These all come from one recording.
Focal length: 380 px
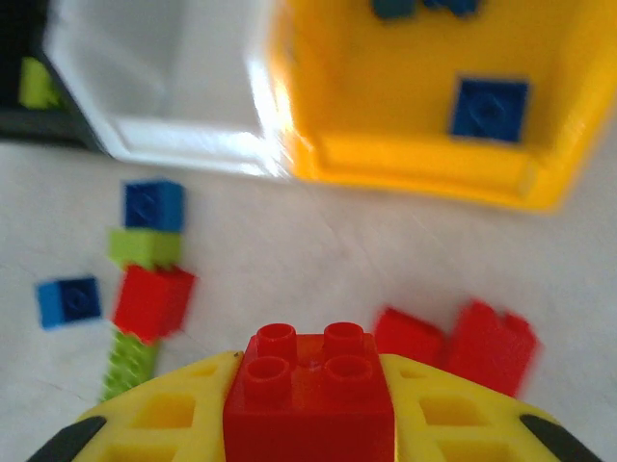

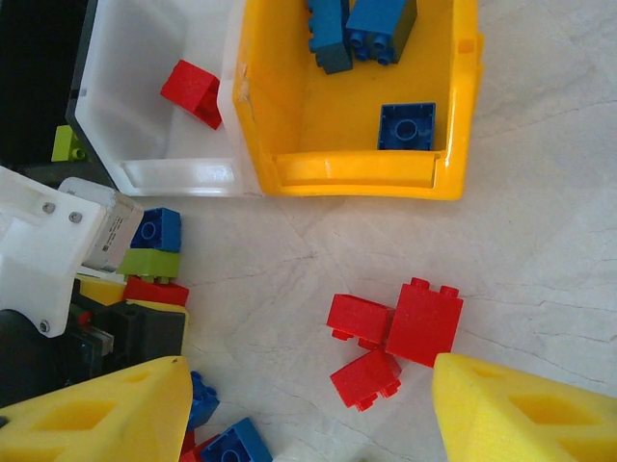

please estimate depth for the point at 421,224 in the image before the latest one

Looks like 20.3cm.

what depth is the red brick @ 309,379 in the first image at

That's 7.5cm.

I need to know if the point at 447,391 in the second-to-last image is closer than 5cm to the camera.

No.

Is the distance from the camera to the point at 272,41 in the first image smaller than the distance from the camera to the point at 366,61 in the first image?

Yes.

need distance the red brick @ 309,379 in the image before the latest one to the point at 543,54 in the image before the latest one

roughly 20.0cm

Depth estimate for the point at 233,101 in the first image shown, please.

I'd estimate 24.1cm.

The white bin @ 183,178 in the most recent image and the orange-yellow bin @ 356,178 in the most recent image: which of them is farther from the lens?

That would be the white bin.

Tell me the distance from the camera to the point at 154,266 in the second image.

It's 27.0cm away.

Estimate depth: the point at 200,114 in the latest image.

I'd estimate 28.2cm.

